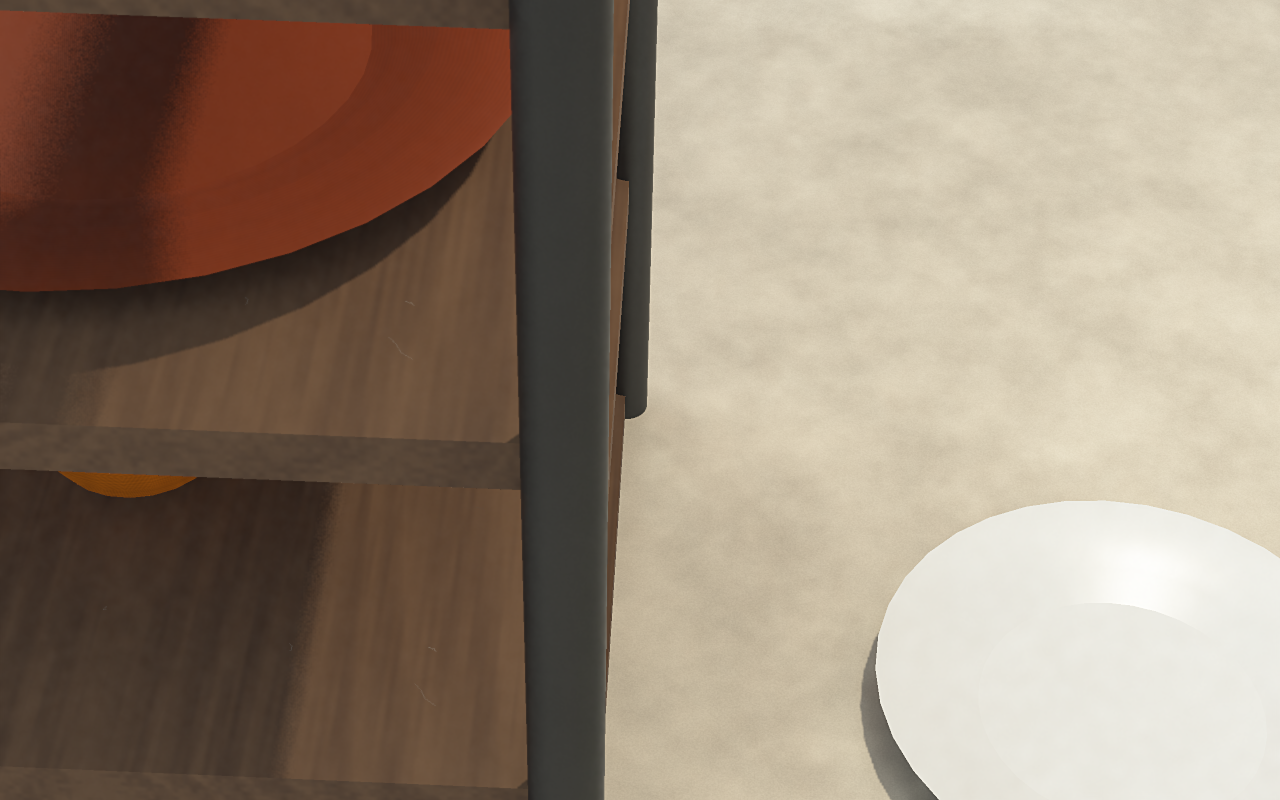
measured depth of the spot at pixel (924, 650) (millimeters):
1061
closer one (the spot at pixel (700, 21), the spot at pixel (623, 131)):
spot at pixel (623, 131)
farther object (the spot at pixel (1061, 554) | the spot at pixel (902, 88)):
spot at pixel (902, 88)
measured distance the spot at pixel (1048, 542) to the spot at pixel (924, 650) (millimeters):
93
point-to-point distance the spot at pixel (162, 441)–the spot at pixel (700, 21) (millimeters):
922
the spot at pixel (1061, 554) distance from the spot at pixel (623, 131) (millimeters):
286
